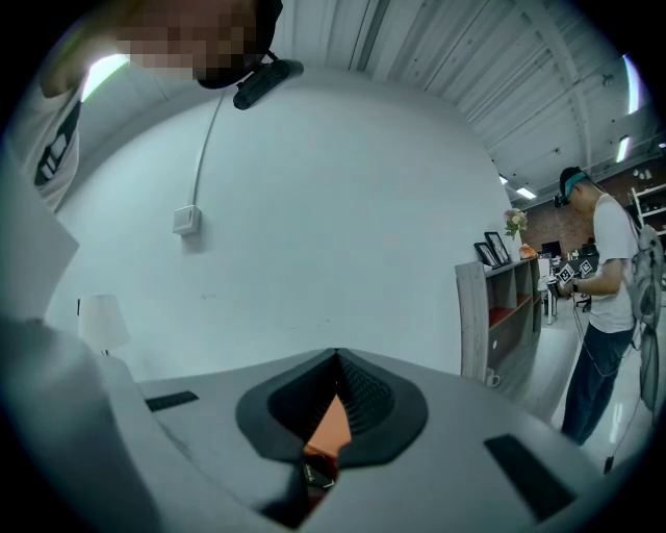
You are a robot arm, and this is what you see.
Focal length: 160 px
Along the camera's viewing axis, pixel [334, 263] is 50 cm out.
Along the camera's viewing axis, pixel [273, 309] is 45 cm out.
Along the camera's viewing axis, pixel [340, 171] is 54 cm out.
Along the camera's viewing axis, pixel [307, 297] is 47 cm out.
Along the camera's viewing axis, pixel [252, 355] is 42 cm out.
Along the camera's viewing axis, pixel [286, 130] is 52 cm out.
